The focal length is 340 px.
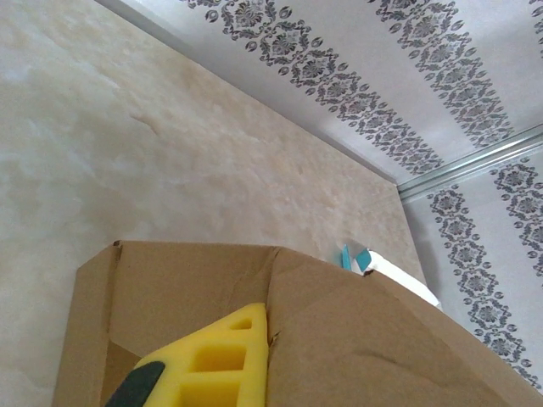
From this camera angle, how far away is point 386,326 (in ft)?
0.22

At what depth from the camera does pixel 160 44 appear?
34.8 cm

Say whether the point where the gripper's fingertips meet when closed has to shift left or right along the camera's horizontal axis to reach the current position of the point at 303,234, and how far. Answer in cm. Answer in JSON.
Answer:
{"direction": "right", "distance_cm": 4.5}

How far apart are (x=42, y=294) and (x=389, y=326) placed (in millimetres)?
199

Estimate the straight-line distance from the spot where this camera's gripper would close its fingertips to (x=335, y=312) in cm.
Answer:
2.5

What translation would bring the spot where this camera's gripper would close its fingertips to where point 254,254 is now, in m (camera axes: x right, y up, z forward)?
(-0.005, 0.016, 0.030)

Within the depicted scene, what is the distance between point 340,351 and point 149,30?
1.268 ft

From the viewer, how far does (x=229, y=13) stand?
0.36m

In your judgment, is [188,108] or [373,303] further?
[188,108]

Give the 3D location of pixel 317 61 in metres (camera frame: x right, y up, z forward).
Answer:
(0.068, 0.191, 0.437)

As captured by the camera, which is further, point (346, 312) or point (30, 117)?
point (30, 117)

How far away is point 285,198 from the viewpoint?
408 millimetres

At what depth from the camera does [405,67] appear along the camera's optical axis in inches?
18.30

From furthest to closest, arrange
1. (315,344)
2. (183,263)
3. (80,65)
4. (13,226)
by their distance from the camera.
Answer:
(80,65) > (13,226) > (183,263) > (315,344)

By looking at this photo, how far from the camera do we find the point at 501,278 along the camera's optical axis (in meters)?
0.64

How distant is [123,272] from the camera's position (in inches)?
6.55

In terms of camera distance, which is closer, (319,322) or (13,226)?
(319,322)

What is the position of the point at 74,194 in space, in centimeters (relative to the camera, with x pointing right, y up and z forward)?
(-13.0, 0.8, 22.5)

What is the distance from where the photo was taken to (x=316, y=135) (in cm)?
56.2

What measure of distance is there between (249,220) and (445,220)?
56.6cm

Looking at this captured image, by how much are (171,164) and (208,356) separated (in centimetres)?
24.7

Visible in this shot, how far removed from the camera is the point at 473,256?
2.227ft

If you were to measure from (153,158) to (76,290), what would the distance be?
0.13 m

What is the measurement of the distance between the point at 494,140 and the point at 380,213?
0.952ft

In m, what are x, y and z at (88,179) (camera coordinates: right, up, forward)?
(-0.126, 0.019, 0.236)

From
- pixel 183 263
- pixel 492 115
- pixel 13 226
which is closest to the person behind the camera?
pixel 183 263

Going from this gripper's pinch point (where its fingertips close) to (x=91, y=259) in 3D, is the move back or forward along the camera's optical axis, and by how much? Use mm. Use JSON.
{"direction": "forward", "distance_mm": 99}
